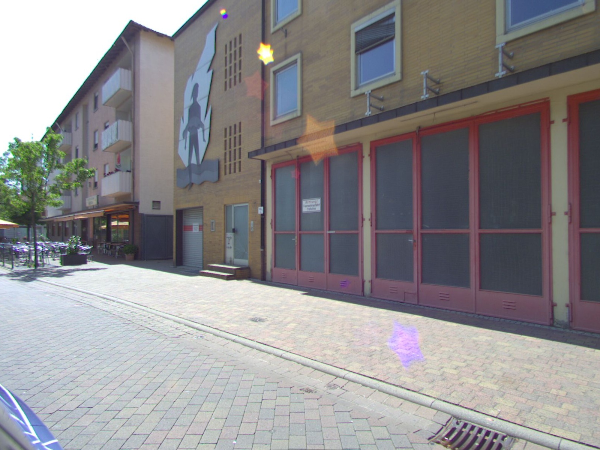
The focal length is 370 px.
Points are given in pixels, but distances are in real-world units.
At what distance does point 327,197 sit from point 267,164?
2.83m

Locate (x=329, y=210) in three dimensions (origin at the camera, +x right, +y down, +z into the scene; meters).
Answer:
(0.74, -0.35, 9.34)

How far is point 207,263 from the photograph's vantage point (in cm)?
1433

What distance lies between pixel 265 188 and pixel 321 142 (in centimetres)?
288

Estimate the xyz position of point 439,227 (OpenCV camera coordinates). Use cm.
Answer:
(266, 5, 700)

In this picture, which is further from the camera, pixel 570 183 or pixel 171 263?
pixel 171 263

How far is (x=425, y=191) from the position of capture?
725cm

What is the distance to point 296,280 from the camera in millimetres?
10239

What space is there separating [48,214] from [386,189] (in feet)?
159

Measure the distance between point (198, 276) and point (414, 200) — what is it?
8534 mm

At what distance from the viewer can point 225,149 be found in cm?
1351

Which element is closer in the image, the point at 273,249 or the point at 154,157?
the point at 273,249

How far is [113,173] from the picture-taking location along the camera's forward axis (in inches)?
967

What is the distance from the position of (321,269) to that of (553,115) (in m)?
5.83

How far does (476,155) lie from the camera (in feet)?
21.2

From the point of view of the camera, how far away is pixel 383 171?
8115 millimetres

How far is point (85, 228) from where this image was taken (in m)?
31.7

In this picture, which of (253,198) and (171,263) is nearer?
(253,198)

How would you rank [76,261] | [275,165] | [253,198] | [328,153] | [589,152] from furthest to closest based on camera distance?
[76,261] > [253,198] > [275,165] > [328,153] > [589,152]

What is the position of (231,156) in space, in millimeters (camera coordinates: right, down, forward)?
(-2347, -2311, 13032)

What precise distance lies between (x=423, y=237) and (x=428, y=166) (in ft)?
4.46

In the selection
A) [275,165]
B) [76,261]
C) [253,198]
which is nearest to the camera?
[275,165]

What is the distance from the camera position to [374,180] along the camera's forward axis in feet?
27.0
